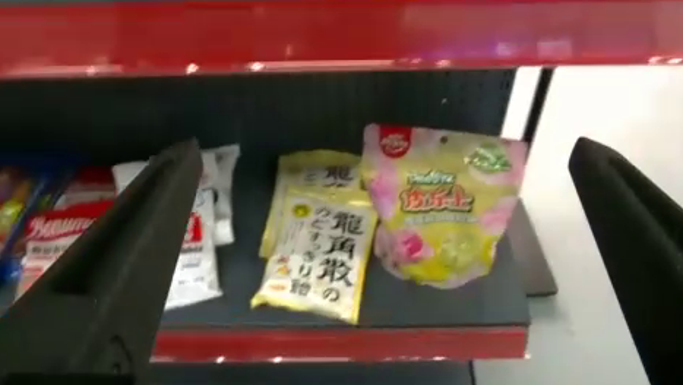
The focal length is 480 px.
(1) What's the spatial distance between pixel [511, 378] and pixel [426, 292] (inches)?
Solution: 21.6 in
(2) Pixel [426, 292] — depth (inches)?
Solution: 23.9 in
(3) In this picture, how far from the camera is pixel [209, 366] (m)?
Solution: 0.956 m
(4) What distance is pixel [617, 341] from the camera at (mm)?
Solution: 1066 mm
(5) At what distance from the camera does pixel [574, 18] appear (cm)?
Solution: 26.0 cm
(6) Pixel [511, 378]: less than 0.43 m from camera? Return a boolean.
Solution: False
